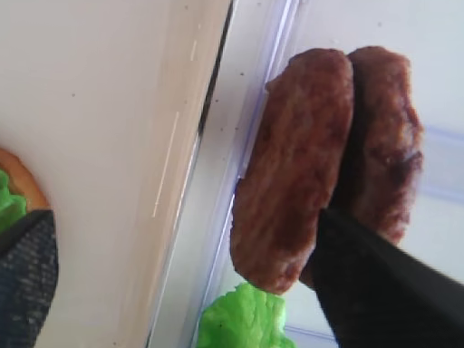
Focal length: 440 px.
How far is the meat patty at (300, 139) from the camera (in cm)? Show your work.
Real size ≈ 8.0 cm
Opposite edges: (256, 286), (327, 50)
Apparent size = √((327 - 256)² + (286 - 50)²) = 246 px
Depth = focal length × real size / apparent size = 440 × 8.0 / 246 = 14.3 cm
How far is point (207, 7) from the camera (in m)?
0.199
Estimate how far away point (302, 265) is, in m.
0.135
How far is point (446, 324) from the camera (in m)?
0.067
